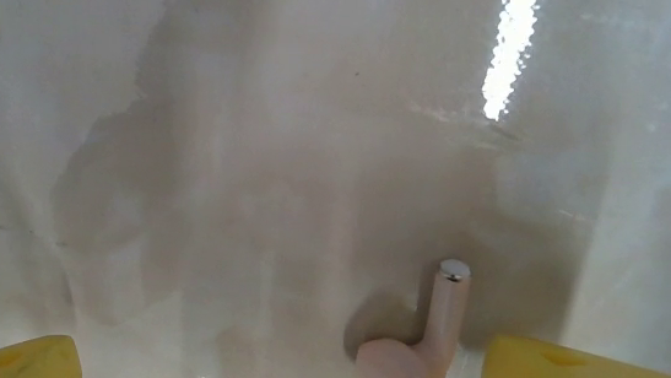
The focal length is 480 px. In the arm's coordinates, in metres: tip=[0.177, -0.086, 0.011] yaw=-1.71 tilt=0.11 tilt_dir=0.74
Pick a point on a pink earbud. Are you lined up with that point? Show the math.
Pink earbud: pixel (416, 354)
Going straight down, the gripper lands at: (283, 340)
Offset right in the picture ≈ 0.026 m
Offset up in the picture ≈ -0.001 m
Picture right, in the arm's axes = (cos(yaw), sin(yaw)) = (cos(-1.71), sin(-1.71)) = (-0.139, -0.990)
Picture up, in the arm's axes = (-sin(yaw), cos(yaw)) = (0.990, -0.139)
Move = offset right * picture right + offset up * picture up = 0.026 * (-0.139, -0.990) + (-0.001) * (0.990, -0.139) = (-0.005, -0.026) m
Target = tip + move = (0.177, -0.086) + (-0.005, -0.026) = (0.172, -0.112) m
Distance to move = sqrt((-0.005)^2 + (-0.026)^2) = 0.026 m
Lined up (within 0.02 m)? 0.026 >= 0.02, so no
